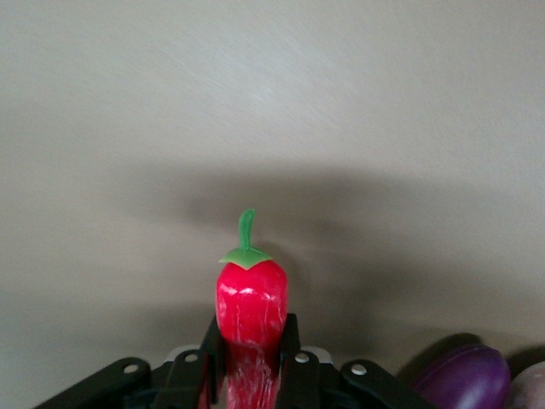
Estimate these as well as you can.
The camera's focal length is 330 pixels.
> How far is the chili located at (250, 311) from where the picture was taken (millimetres)? No need to be exact.
Roughly 130 mm from the viewpoint.
> Taking depth into account, what's the distance between the chili located at (250, 311) and point (91, 18) (millimetres)? No need to be exact.
Roughly 151 mm in a straight line.
> In this image, is point (430, 127) over 300 mm away from the camera? (yes/no)
No
> Of point (28, 226) and point (91, 18), which one is farther from the camera?
Point (28, 226), it's more distant.
> What's the distance from my viewpoint to point (175, 19) (millimetres)? No need to be exact.
Depth: 151 mm.
> If you measured straight from point (109, 278) to point (28, 226) with a ruler, what would you get (millimetres)? No need to be exact.
Straight line: 51 mm.
> At what distance from the camera does point (109, 278) appear (millimetres)? No need to be exact.
About 181 mm from the camera.
> Guess how far point (192, 199) is from the lens. (Unit: millimetres) No need to be exact.
Maybe 170 mm.
